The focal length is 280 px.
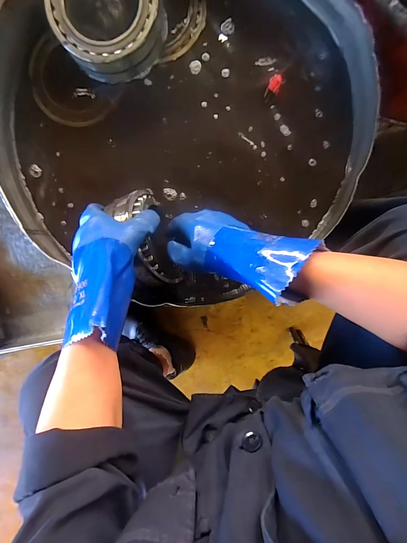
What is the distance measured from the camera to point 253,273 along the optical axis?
29.3cm

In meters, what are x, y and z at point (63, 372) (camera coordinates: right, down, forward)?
(-0.156, 0.113, 0.309)

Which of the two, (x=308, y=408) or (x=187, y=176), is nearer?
(x=308, y=408)

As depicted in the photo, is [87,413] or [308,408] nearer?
[308,408]

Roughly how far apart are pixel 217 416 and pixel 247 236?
0.819 feet

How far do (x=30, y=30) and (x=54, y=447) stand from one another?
0.591 m

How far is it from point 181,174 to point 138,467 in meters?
0.427

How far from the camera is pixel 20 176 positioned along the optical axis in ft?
1.543

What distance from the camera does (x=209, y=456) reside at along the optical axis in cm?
28.6

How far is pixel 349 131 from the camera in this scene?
1.471 ft

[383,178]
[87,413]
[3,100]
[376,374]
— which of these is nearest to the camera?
[376,374]

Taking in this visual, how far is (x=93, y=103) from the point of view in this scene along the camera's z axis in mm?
470

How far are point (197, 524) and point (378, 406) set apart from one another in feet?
0.573

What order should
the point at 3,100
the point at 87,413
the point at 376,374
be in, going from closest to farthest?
the point at 376,374, the point at 87,413, the point at 3,100

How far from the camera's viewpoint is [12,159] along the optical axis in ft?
1.521

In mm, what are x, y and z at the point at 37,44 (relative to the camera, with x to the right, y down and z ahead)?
(-272, -371, 452)

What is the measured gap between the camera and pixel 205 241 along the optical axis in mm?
343

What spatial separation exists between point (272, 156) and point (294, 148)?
0.038 metres

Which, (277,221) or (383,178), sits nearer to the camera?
(277,221)

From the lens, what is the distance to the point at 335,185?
457 mm

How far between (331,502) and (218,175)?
429 millimetres

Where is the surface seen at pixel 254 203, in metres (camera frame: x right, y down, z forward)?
(0.086, -0.113, 0.465)

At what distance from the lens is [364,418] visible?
199 millimetres
